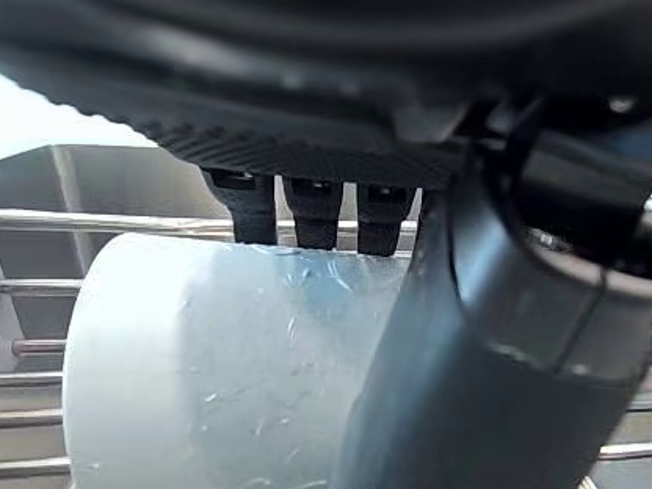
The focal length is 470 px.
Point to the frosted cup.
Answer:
(218, 375)

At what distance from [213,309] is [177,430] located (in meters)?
0.026

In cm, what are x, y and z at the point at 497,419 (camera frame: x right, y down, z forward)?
(2.0, 2.1, 5.3)

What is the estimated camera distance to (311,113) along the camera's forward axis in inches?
2.22

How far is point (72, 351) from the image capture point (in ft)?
0.353

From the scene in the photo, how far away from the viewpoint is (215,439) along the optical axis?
10.2 cm

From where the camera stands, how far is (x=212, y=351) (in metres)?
0.105

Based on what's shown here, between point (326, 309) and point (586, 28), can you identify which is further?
point (326, 309)

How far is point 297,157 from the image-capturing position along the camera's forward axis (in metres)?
0.080

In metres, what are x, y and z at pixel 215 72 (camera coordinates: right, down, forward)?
(-0.011, -0.017, 0.053)

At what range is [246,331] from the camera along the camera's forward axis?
107 millimetres

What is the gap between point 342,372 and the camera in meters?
0.101

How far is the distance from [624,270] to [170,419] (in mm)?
92

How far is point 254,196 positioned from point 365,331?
1.78 inches

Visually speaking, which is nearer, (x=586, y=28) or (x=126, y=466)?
(x=586, y=28)

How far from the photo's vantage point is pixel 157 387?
10.4 cm

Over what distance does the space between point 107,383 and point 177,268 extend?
0.028m

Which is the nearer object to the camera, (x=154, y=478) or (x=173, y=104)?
(x=173, y=104)
